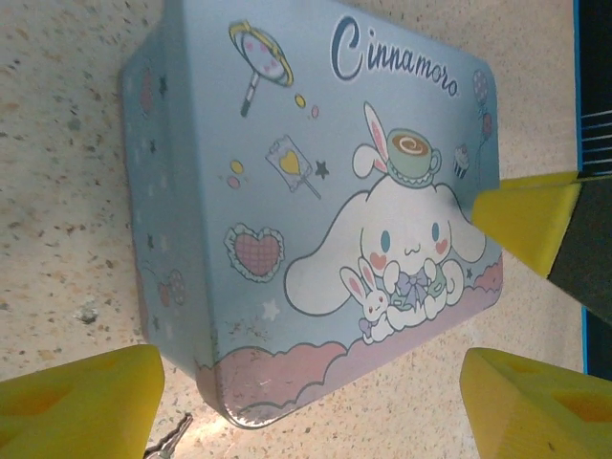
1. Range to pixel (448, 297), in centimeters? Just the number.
16.9
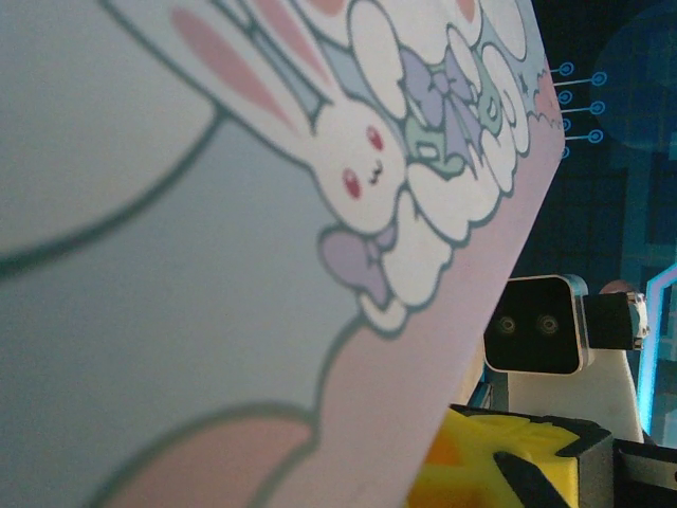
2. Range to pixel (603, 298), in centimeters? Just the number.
16.8
